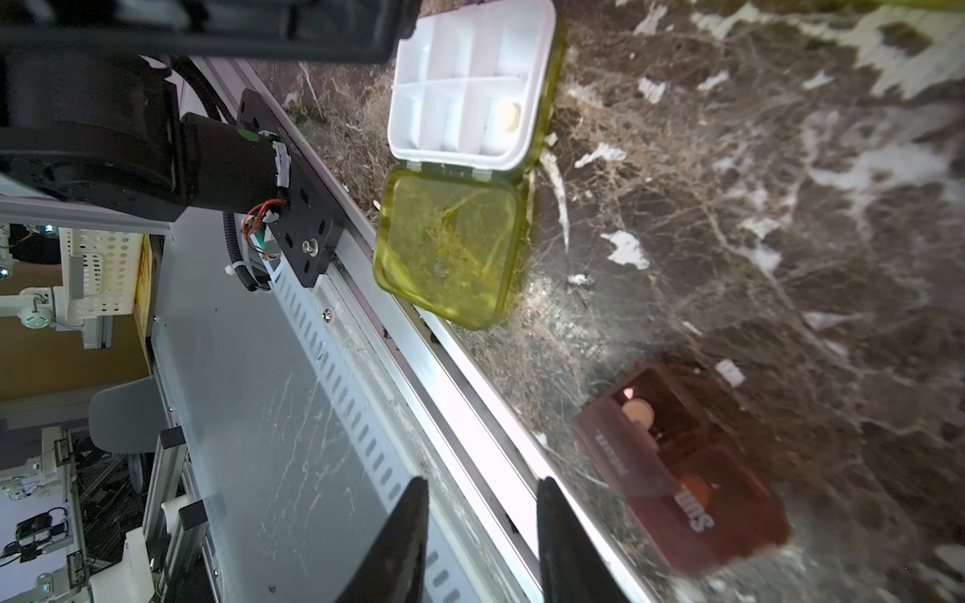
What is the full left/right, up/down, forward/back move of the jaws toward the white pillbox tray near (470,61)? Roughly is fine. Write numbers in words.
left: one centimetre, then up: eleven centimetres, then forward: twelve centimetres
